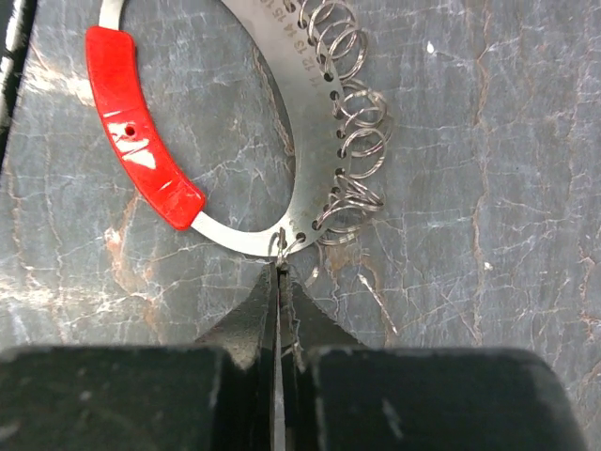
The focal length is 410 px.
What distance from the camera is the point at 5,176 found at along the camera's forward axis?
0.473 feet

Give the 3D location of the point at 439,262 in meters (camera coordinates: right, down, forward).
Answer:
(0.065, 0.017, 0.192)

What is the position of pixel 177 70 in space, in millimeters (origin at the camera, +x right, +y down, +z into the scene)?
(-49, -61, 159)

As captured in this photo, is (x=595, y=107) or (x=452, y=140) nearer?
(x=452, y=140)

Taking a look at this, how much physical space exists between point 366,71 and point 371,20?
0.076ft

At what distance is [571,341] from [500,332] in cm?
4.4

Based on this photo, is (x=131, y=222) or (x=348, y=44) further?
(x=348, y=44)

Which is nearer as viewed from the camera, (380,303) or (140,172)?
(140,172)

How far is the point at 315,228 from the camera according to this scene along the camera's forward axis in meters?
0.174

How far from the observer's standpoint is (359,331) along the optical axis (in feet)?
0.597

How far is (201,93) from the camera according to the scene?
0.162 m

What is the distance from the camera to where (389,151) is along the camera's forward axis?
0.603ft

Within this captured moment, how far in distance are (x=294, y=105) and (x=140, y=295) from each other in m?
0.100

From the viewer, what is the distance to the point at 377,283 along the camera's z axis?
7.24 inches

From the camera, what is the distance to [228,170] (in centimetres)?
16.5

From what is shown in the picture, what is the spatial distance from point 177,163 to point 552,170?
0.181 m

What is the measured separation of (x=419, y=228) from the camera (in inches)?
7.43
